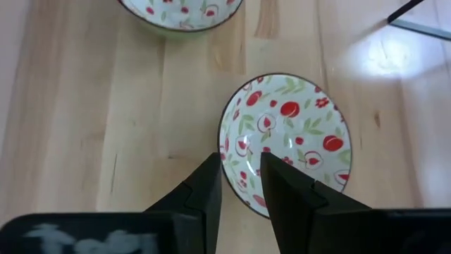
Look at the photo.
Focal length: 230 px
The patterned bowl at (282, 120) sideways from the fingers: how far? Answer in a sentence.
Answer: Seen from the wrist camera, the patterned bowl at (282, 120) is offset from the fingertips by 4.8 cm right.
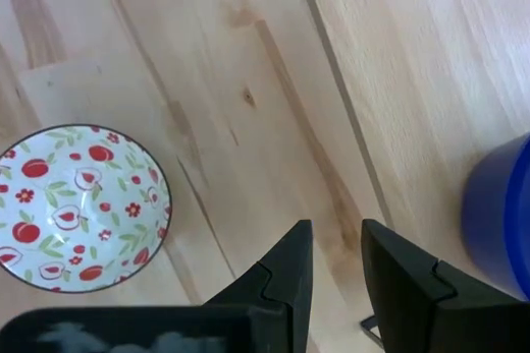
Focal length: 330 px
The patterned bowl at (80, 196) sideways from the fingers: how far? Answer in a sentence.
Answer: Seen from the wrist camera, the patterned bowl at (80, 196) is offset from the fingertips by 20.4 cm left.
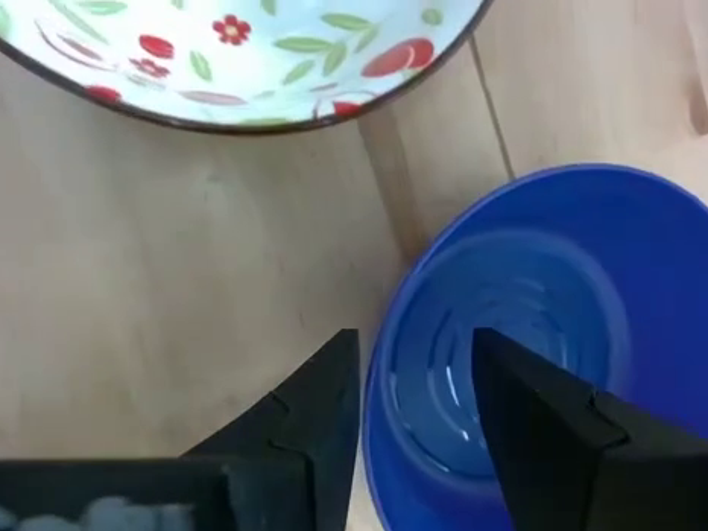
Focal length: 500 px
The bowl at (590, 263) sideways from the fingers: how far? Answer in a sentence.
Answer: Seen from the wrist camera, the bowl at (590, 263) is offset from the fingertips by 5.8 cm right.
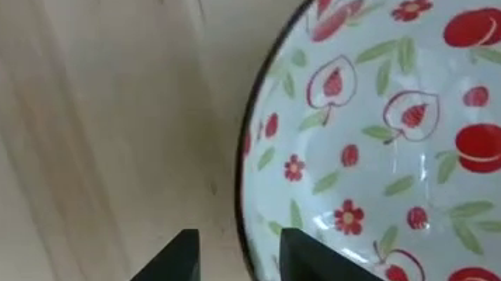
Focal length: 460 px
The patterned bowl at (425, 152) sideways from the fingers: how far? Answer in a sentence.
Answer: Seen from the wrist camera, the patterned bowl at (425, 152) is offset from the fingertips by 6.8 cm right.
